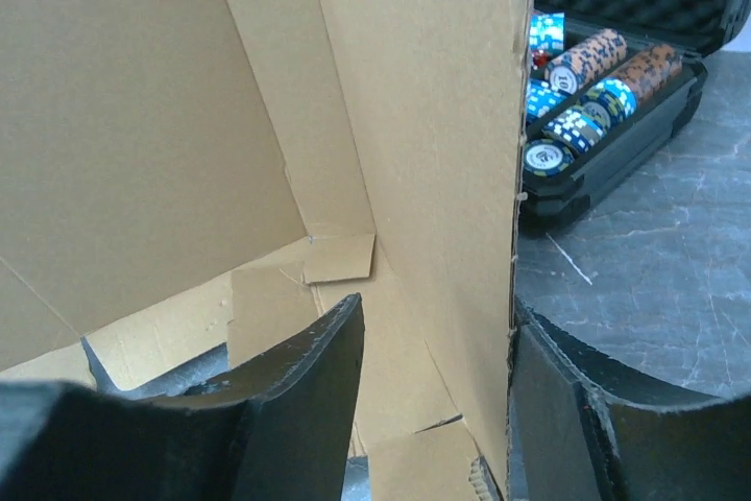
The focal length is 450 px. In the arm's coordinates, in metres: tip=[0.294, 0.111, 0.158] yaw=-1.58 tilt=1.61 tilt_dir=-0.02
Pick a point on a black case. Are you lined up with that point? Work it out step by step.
Black case: at (696, 25)
Going straight down, the gripper lands at: (477, 440)
Error right in the image ~ 0.211 m
Error up in the image ~ 0.306 m
Image right, in the arm's axes = (cos(yaw), sin(yaw)) = (cos(-1.58), sin(-1.58)) = (-0.009, -1.000)
Image up, in the arm's axes = (-sin(yaw), cos(yaw)) = (1.000, -0.009)
Move = error right * image right + error up * image up = 0.211 * (-0.009, -1.000) + 0.306 * (1.000, -0.009) = (0.304, -0.214) m
New position = tip + move = (0.294, 0.111) + (0.304, -0.214) = (0.598, -0.103) m
Distance to move = sqrt(0.304**2 + (-0.214)**2) = 0.372 m
Lined up (within 0.02 m)? 0.372 >= 0.02, so no
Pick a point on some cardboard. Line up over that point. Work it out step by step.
Cardboard: at (260, 148)
Going straight down, the gripper lands at: (477, 440)
Error right in the image ~ -0.131 m
Error up in the image ~ 0.175 m
Image right, in the arm's axes = (cos(yaw), sin(yaw)) = (cos(-1.58), sin(-1.58)) = (-0.009, -1.000)
Image up, in the arm's axes = (-sin(yaw), cos(yaw)) = (1.000, -0.009)
Move = error right * image right + error up * image up = -0.131 * (-0.009, -1.000) + 0.175 * (1.000, -0.009) = (0.176, 0.129) m
New position = tip + move = (0.294, 0.111) + (0.176, 0.129) = (0.470, 0.240) m
Distance to move = sqrt(0.176**2 + 0.129**2) = 0.218 m
Already lined up (within 0.02 m)? 0.218 >= 0.02, so no
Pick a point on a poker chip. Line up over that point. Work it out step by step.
Poker chip: at (549, 157)
Going straight down, the gripper lands at: (477, 440)
Error right in the image ~ 0.069 m
Error up in the image ~ 0.186 m
Image right, in the arm's axes = (cos(yaw), sin(yaw)) = (cos(-1.58), sin(-1.58)) = (-0.009, -1.000)
Image up, in the arm's axes = (-sin(yaw), cos(yaw)) = (1.000, -0.009)
Move = error right * image right + error up * image up = 0.069 * (-0.009, -1.000) + 0.186 * (1.000, -0.009) = (0.185, -0.071) m
New position = tip + move = (0.294, 0.111) + (0.185, -0.071) = (0.479, 0.040) m
Distance to move = sqrt(0.185**2 + (-0.071)**2) = 0.198 m
Already lined up (within 0.02 m)? 0.198 >= 0.02, so no
